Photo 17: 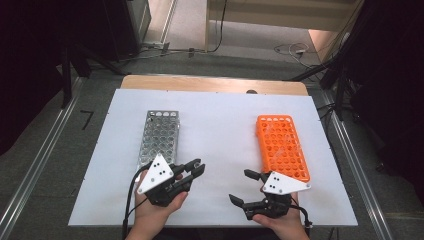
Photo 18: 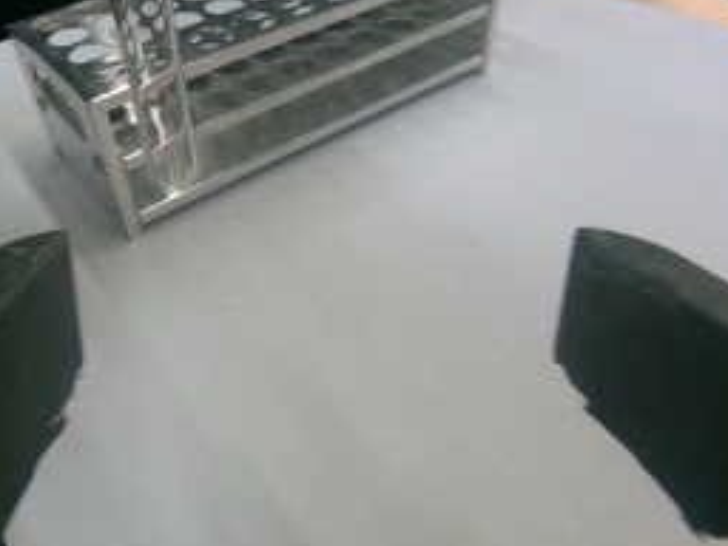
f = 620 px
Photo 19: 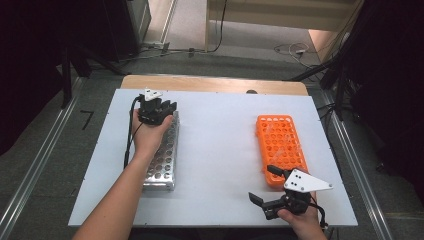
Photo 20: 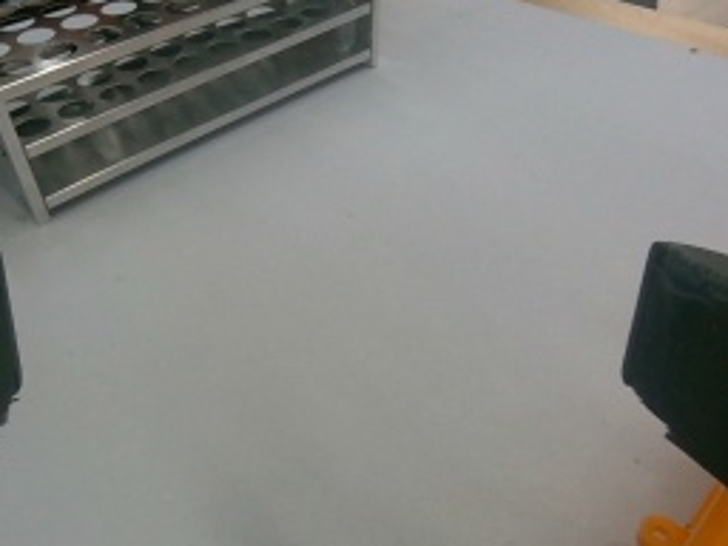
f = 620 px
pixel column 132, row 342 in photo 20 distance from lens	24 centimeters
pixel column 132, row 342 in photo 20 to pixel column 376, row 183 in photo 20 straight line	15 centimeters
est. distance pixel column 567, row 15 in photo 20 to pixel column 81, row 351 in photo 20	42 centimeters
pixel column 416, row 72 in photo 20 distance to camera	41 centimeters
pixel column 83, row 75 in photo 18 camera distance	24 centimeters
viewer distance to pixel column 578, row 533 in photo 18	19 centimeters
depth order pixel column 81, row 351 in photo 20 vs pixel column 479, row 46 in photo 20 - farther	pixel column 479, row 46 in photo 20
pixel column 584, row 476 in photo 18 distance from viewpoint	20 centimeters
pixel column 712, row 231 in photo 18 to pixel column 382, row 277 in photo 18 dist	15 centimeters
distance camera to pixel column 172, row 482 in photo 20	20 centimeters
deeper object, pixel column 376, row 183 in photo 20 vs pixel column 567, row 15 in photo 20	pixel column 567, row 15 in photo 20
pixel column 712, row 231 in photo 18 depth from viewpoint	29 centimeters
